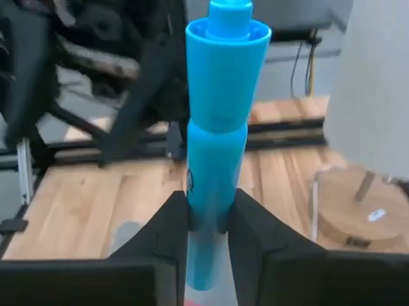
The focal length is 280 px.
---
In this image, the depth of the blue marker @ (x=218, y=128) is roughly seventy-nine millimetres.
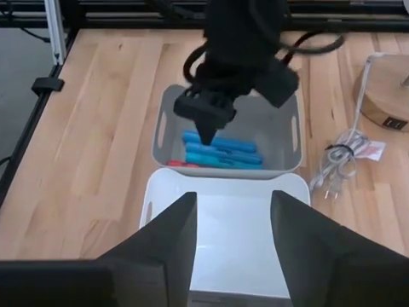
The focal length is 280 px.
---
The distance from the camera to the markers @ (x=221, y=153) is four hundred twenty millimetres.
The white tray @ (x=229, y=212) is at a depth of three hundred ninety-four millimetres.
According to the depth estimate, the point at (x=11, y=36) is one thousand nine hundred fifty-three millimetres from the camera.
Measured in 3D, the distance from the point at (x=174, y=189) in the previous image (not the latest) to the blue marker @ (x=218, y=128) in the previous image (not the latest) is four hundred ninety millimetres.
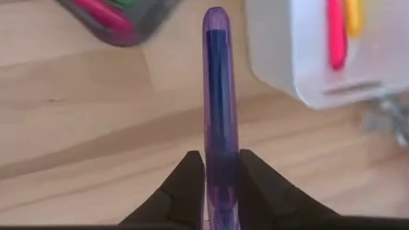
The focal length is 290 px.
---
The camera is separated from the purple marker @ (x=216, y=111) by one hundred six millimetres.
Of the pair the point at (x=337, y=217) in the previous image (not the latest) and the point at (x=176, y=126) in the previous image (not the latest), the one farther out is the point at (x=176, y=126) in the previous image (not the latest).
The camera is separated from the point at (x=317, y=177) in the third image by three hundred forty-five millimetres.
